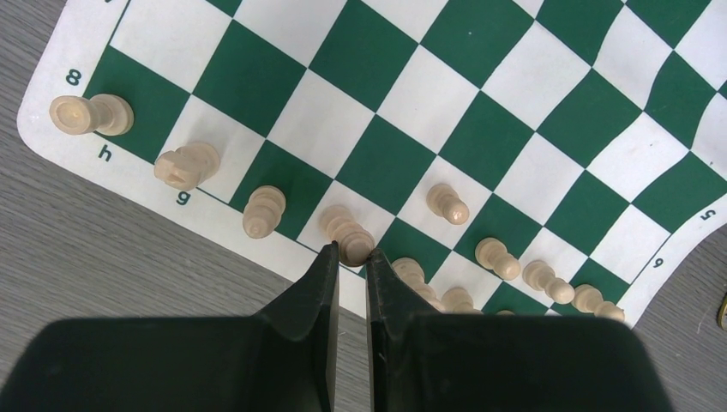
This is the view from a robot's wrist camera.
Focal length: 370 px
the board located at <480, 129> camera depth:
18cm
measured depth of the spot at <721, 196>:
20cm
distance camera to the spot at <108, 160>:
17cm
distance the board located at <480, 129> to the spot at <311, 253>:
10cm
